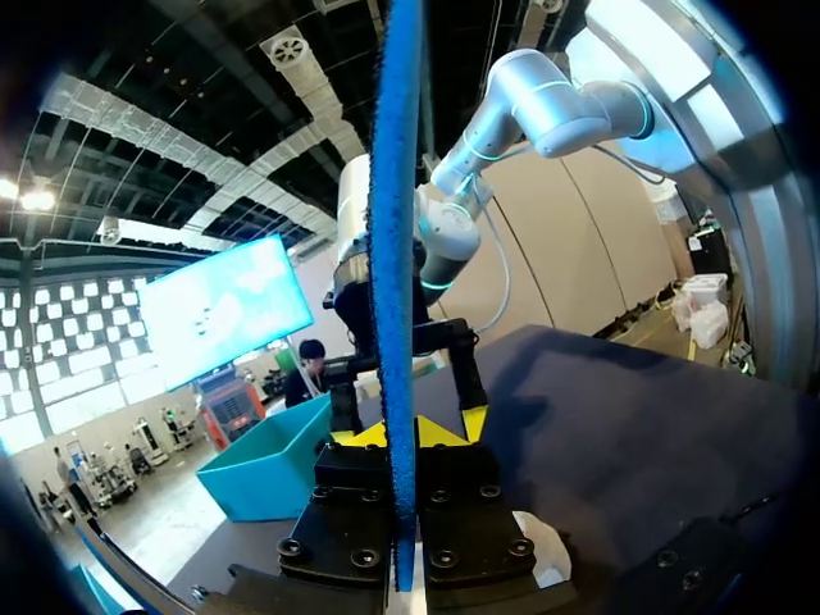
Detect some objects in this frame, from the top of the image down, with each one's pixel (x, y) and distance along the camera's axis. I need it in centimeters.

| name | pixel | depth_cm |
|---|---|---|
| large display screen | [197, 318] | 120.0 |
| red gray machine | [228, 405] | 243.3 |
| yellow object | [474, 418] | 18.9 |
| yellow object | [429, 433] | 9.7 |
| yellow object | [344, 437] | 19.8 |
| teal plastic bin | [267, 474] | 35.9 |

